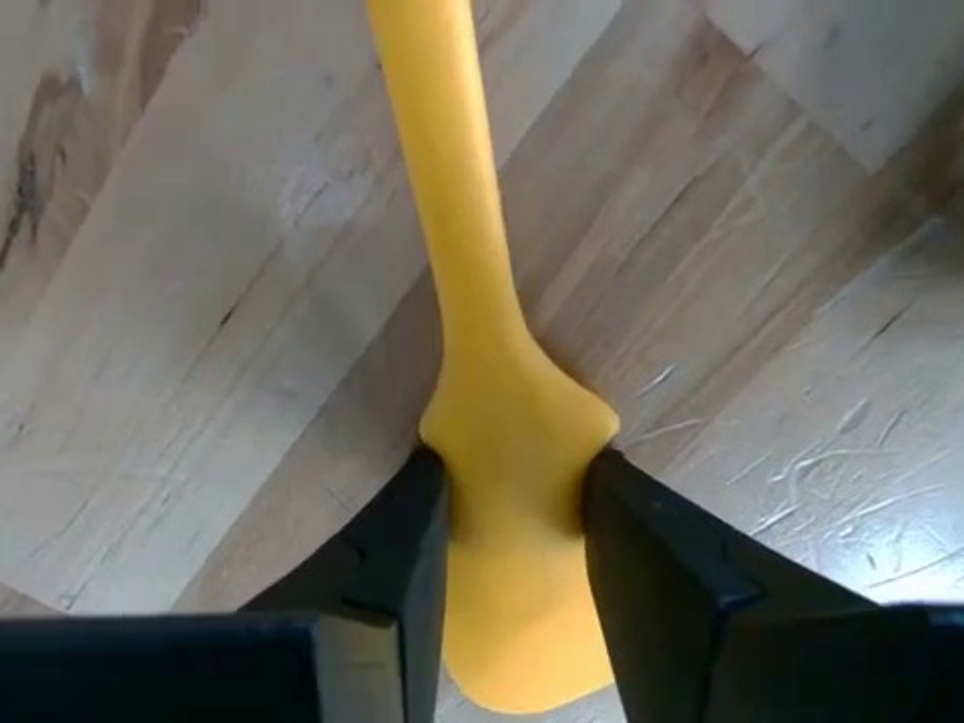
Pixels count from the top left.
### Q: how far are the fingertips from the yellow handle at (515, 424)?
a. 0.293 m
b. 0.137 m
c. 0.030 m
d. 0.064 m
c

